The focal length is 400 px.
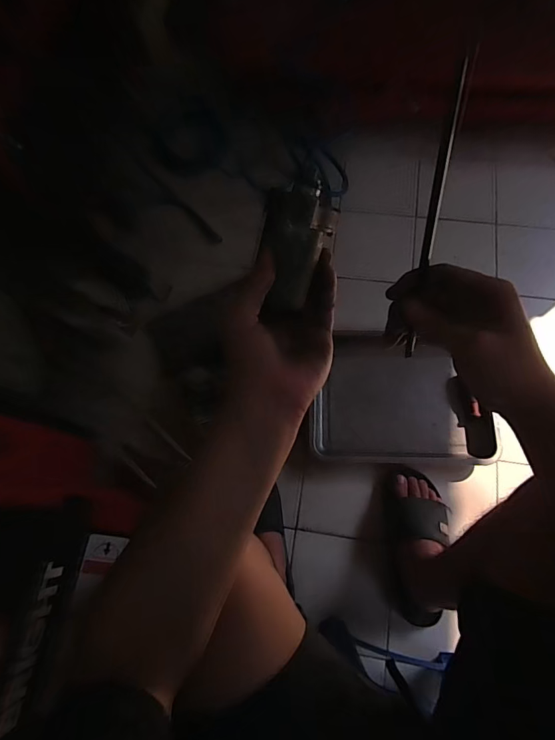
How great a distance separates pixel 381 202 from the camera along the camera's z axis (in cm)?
105.8

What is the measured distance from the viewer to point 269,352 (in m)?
0.307

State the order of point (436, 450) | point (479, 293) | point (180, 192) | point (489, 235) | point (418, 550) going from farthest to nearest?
point (180, 192), point (489, 235), point (436, 450), point (418, 550), point (479, 293)

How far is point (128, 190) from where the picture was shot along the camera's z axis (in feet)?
3.358

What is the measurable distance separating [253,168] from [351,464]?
0.873 metres

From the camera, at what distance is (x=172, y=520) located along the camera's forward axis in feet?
1.000

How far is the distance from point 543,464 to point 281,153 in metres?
1.110

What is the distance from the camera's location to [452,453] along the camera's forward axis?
825 mm

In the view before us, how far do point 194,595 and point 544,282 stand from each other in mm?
1044

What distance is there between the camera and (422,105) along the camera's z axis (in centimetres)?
104.0

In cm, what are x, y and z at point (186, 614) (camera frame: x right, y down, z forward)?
(-7.0, 18.9, 30.0)

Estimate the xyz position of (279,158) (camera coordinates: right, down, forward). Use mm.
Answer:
(7, -605, 1153)

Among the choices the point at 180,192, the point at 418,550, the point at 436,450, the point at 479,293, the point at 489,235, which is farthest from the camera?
the point at 180,192

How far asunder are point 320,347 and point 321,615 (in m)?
0.652

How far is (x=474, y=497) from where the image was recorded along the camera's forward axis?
798 millimetres

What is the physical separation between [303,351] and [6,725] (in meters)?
0.539

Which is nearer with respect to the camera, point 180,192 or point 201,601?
point 201,601

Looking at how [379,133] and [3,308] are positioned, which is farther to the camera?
[379,133]

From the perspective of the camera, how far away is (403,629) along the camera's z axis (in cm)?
72.5

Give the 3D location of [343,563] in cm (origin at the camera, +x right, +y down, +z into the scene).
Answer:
(13.2, 39.1, 78.5)

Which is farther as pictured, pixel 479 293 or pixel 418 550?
pixel 418 550

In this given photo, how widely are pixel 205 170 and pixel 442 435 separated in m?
0.940

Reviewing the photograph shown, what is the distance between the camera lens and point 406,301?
0.313 metres
